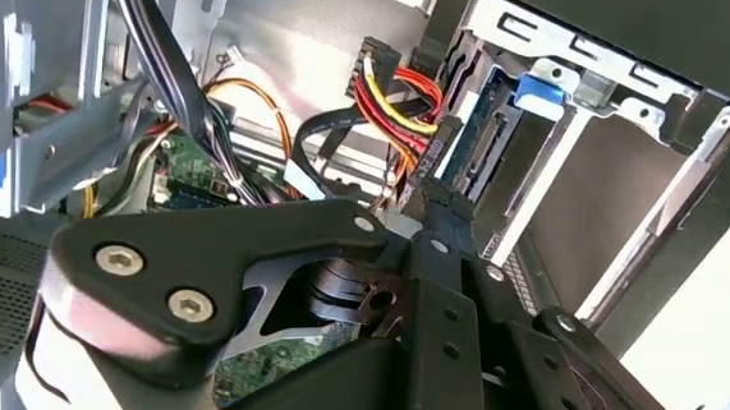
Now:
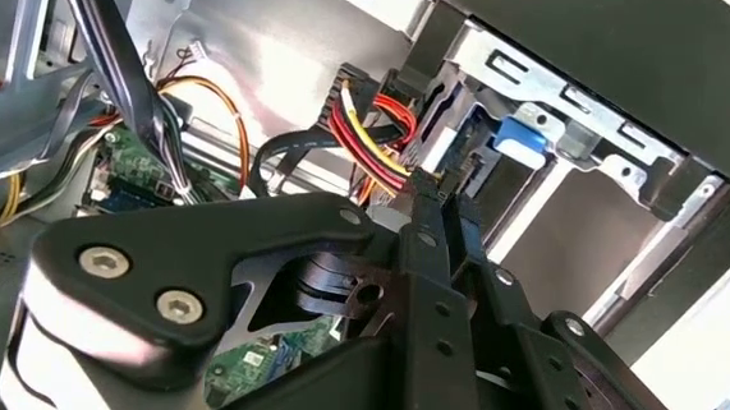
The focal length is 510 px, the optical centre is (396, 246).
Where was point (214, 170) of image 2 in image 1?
[261, 164]
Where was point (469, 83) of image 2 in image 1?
[487, 49]
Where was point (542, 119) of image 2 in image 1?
[557, 72]
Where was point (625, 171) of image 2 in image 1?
[644, 113]
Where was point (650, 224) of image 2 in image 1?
[673, 160]
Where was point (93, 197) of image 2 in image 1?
[157, 200]
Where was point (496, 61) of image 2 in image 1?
[507, 23]
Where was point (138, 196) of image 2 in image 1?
[195, 195]
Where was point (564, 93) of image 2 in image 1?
[574, 45]
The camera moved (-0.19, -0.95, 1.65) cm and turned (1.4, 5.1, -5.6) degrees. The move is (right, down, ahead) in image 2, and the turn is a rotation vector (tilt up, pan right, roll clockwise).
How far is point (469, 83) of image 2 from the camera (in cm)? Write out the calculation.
Match in image 1: (487, 49)
Lens distortion: small
Corrected for the turn = (487, 49) rotated by (-1.4, -5.1, 5.6) degrees = (458, 73)
Shift in x = 458 - 469 = -11 px
Pixels from centre = 458 - 396 = 62 px
Depth = (focal length * move right - pixels from centre * move ahead) / shift = (510 * (-0.19) - 62 * 1.65) / (-11) = (-96.9 - 102.3) / (-11) = -199.2 / (-11) = 18.1 cm
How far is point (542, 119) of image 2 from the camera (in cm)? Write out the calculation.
Match in image 1: (557, 72)
Lens distortion: small
Corrected for the turn = (557, 72) rotated by (-1.4, -5.1, 5.6) degrees = (522, 104)
Shift in x = 522 - 542 = -20 px
Pixels from centre = 522 - 396 = 126 px
Depth = (focal length * move right - pixels from centre * move ahead) / shift = (510 * (-0.19) - 126 * 1.65) / (-20) = (-96.9 - 207.9) / (-20) = -304.8 / (-20) = 15.2 cm
